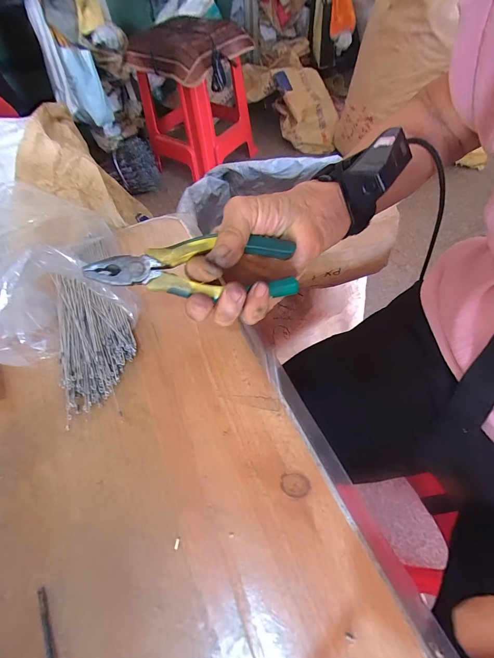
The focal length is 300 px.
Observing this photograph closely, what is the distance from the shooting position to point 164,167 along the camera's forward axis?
1.59 m

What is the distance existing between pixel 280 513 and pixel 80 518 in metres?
0.14

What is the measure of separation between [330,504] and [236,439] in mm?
80

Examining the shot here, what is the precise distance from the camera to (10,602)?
7.69 inches

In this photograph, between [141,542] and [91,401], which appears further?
[91,401]

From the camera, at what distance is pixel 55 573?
0.661 ft

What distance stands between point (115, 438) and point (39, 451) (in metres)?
0.06

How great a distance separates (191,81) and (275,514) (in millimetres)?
1467

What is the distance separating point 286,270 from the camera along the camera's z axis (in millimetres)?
253

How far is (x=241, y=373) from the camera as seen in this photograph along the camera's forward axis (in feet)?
0.88

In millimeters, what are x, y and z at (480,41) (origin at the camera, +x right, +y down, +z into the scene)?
(167, -205, 216)

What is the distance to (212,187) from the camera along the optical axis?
63.2 cm

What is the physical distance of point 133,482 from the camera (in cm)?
22.7

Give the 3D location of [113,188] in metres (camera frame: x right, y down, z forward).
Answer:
(-0.175, -0.184, 0.398)

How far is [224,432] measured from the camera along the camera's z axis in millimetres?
243

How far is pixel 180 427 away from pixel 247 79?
224.0cm

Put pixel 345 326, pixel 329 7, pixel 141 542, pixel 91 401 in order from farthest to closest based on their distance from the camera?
pixel 329 7 → pixel 345 326 → pixel 91 401 → pixel 141 542

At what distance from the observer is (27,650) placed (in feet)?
0.60

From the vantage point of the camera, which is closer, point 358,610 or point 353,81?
point 358,610

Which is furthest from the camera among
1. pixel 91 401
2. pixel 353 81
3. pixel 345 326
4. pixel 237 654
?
pixel 353 81

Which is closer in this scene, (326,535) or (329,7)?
(326,535)

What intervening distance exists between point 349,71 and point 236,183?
206.9 cm

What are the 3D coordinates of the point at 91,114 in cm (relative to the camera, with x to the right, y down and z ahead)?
(-73.9, -101.8, 144.0)
